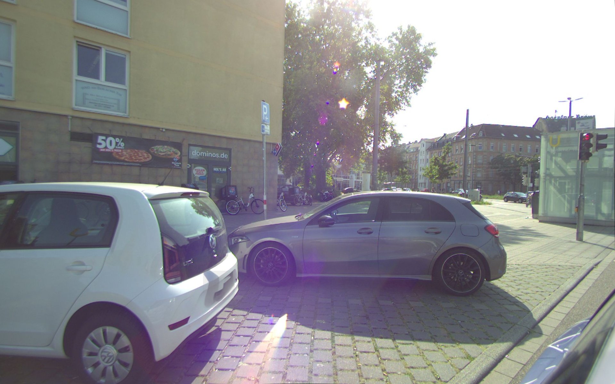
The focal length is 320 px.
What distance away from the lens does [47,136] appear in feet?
32.6

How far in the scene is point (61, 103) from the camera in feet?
33.0

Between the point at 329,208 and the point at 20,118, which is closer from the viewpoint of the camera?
the point at 329,208

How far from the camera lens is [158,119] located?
11974mm

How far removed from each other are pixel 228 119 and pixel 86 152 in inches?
213

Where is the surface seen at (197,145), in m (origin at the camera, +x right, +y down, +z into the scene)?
(-4.37, -1.71, 13.12)

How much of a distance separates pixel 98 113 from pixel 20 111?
1994 millimetres

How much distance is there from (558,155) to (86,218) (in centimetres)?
1872

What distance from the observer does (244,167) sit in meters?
14.6

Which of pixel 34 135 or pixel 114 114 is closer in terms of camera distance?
pixel 34 135

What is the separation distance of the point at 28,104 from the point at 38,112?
1.02 ft

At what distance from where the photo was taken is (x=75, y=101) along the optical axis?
1044 cm

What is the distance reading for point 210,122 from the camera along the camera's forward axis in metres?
13.3

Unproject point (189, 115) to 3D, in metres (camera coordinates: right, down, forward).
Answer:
(-4.56, -2.83, 12.75)

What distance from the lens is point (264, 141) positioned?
1519cm

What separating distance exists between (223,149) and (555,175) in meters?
15.5

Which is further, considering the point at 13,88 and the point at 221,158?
the point at 221,158

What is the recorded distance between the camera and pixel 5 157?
30.8 feet

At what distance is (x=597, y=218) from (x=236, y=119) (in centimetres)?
1651

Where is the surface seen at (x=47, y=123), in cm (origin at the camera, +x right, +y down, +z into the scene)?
(-795, -195, 990)

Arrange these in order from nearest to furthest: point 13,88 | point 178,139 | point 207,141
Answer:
point 13,88 < point 178,139 < point 207,141

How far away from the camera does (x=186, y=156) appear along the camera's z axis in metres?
12.8

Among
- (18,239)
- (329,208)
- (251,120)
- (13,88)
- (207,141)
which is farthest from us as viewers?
(251,120)
